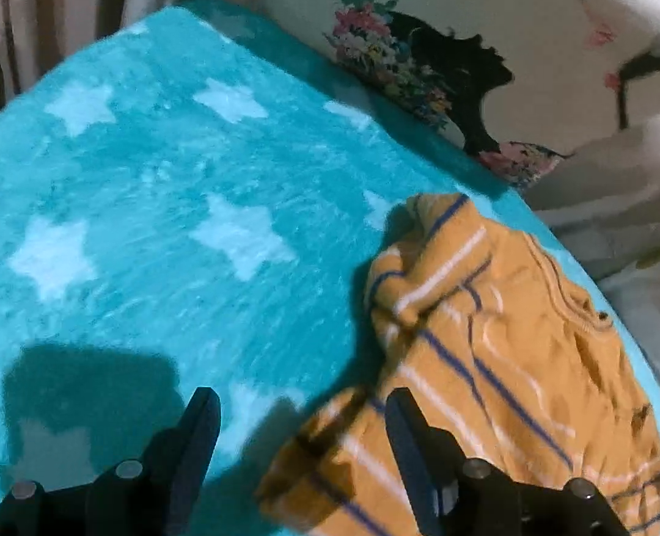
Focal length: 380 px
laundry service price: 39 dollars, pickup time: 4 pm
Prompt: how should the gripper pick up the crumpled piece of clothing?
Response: pinch a raised fold gently and lift

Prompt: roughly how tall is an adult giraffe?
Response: an adult giraffe is usually about 4.3 to 5.7 metres tall.

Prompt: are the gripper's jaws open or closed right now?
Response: open

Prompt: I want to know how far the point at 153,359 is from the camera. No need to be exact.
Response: 170 mm

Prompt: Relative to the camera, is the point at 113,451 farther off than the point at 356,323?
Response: no

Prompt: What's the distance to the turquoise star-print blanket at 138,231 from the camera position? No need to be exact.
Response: 192 mm

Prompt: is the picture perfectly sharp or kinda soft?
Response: kinda soft and a bit blurry

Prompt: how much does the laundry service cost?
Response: 39 dollars

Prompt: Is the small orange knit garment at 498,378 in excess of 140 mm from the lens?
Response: yes

